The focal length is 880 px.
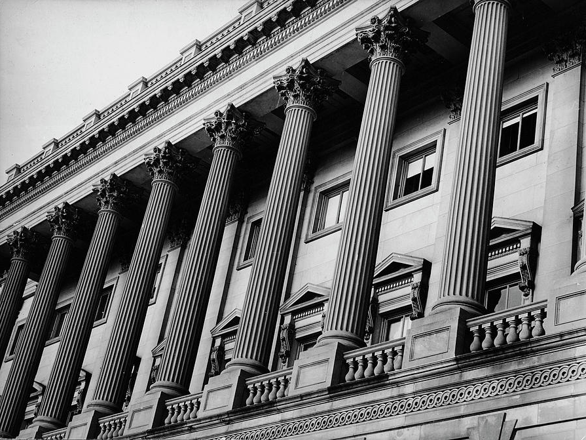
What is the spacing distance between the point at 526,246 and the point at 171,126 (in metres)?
17.4

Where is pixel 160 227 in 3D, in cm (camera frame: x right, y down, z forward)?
(-508, 28, 3388)

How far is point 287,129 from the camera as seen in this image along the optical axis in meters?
29.3

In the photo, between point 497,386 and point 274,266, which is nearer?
point 497,386

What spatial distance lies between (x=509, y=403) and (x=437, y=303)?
11.7ft

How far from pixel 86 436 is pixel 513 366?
17.1 m

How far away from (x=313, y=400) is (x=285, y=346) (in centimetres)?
834

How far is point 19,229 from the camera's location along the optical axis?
44.1 m

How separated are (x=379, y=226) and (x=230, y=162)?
9.11m

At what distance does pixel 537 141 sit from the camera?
2581 cm

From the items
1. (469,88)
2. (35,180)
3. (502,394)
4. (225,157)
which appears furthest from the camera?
(35,180)

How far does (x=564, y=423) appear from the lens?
1634cm

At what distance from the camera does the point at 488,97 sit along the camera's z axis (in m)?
22.7

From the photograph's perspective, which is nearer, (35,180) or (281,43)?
(281,43)

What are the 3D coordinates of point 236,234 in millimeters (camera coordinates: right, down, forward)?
(-2355, 596, 36470)

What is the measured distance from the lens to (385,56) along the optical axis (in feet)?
88.6

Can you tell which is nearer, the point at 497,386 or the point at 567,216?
the point at 497,386

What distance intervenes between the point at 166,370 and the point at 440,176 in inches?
422

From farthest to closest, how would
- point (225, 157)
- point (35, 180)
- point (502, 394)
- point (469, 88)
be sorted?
point (35, 180) > point (225, 157) > point (469, 88) > point (502, 394)

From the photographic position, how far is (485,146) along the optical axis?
21.9 m

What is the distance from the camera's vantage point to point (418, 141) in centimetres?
3014

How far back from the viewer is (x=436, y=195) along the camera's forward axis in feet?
92.3

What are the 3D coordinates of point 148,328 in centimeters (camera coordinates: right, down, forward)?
(-623, 468, 3800)
